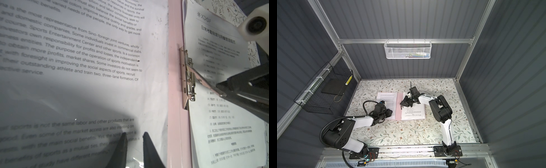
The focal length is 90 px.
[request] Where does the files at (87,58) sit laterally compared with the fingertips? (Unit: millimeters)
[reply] left by 45 millimetres
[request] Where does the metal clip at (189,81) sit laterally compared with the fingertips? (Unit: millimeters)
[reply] right by 86 millimetres
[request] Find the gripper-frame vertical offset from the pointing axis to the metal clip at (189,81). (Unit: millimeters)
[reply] up by 26 millimetres
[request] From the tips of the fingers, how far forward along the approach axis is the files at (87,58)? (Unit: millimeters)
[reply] 32 millimetres
